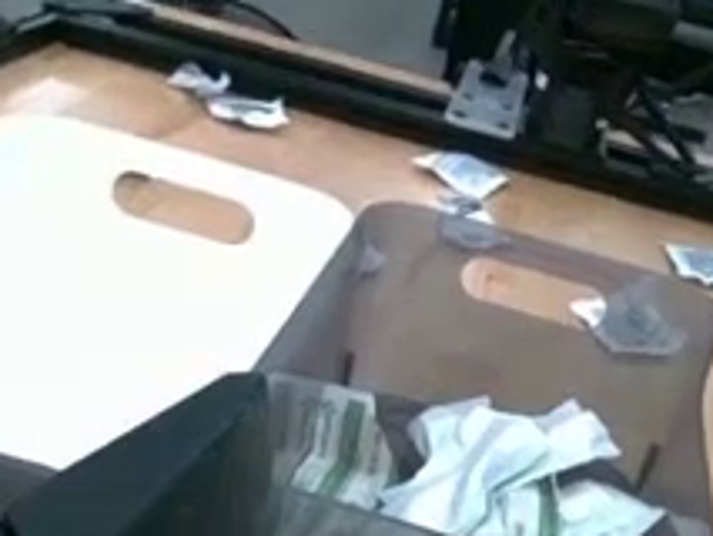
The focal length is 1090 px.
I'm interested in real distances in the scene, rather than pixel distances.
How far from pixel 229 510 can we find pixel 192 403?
0.42 inches

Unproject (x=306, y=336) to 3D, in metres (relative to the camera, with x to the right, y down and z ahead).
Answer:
(-0.016, 0.023, 0.373)

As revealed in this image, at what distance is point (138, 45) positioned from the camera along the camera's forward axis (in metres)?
0.796

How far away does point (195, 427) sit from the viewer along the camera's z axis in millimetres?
93

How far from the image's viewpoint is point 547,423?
402mm

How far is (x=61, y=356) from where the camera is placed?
0.319m

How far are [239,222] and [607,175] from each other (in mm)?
392

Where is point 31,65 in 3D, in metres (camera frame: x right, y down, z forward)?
(-0.212, -0.135, 0.735)

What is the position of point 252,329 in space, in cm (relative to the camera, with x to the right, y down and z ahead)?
(-3.3, 2.0, 36.4)

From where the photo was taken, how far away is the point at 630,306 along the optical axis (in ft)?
1.377

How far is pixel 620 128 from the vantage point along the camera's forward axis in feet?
2.477

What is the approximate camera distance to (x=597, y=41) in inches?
27.32

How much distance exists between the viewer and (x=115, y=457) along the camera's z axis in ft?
0.285

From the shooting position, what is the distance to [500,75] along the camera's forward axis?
0.776 meters
